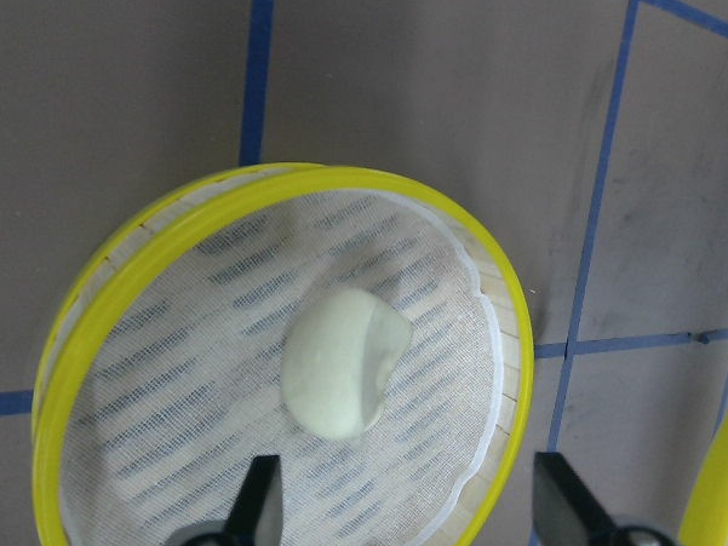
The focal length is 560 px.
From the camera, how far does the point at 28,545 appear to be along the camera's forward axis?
0.25 meters

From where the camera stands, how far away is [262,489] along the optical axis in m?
0.13

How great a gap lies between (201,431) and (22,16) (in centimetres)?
18.1

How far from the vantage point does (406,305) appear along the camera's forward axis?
0.28 m

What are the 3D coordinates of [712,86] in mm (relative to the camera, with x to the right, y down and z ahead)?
(248, -133, 397)

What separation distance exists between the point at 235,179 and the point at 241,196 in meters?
0.02

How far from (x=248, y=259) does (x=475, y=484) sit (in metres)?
0.18

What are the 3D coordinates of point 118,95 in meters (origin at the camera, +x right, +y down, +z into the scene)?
(-0.102, -0.074, 0.233)

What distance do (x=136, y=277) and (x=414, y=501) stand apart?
0.20m

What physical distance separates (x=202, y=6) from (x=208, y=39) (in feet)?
0.04

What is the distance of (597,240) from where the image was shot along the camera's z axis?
373 millimetres

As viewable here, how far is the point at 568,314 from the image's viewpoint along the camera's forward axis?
1.220 ft

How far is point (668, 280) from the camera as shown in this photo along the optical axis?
1.352 ft

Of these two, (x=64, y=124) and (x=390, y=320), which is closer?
(x=64, y=124)

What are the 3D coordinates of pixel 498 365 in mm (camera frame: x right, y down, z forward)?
(75, 51, 310)

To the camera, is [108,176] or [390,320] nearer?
[108,176]

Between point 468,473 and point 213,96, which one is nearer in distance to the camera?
point 213,96

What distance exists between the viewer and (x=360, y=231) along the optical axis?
261 millimetres

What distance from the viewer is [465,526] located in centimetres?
30.0

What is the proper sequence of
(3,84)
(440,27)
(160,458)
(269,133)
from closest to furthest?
1. (3,84)
2. (160,458)
3. (269,133)
4. (440,27)

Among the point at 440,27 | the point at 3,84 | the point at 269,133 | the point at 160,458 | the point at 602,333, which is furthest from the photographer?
the point at 602,333

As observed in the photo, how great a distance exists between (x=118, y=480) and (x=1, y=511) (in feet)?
0.19

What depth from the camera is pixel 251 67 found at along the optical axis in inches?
10.03
